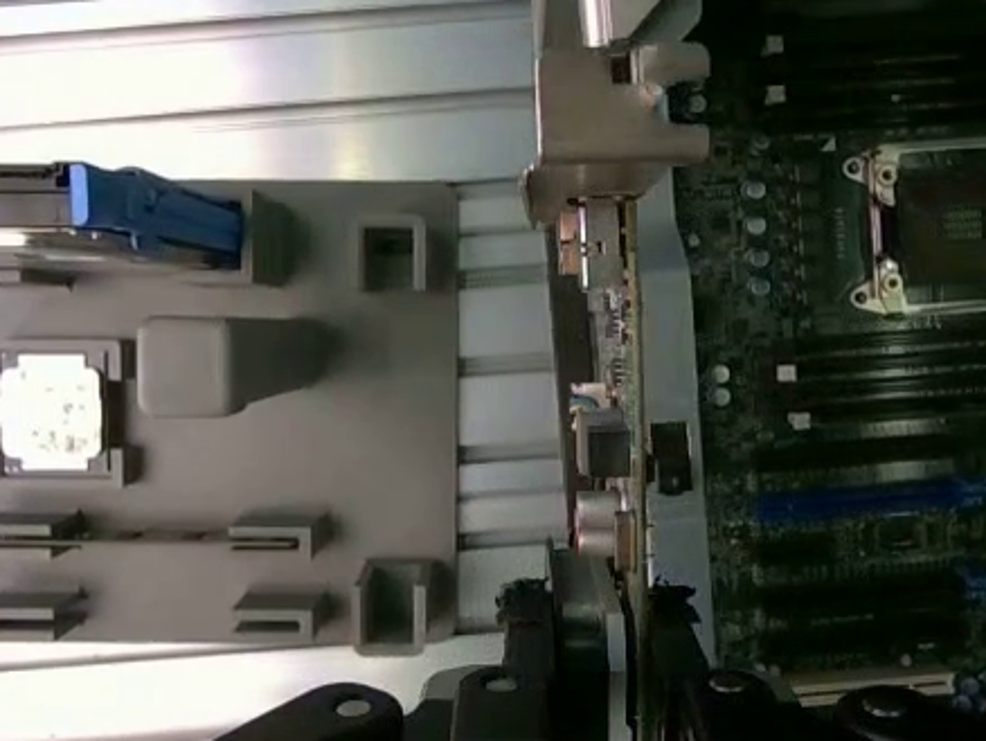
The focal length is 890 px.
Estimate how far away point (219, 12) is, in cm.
39.2
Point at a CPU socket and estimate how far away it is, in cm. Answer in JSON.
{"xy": [962, 210], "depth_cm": 38.0}
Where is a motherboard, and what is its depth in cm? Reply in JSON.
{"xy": [978, 251], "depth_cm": 38.1}
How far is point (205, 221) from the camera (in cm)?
31.6
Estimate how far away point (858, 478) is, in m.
0.386
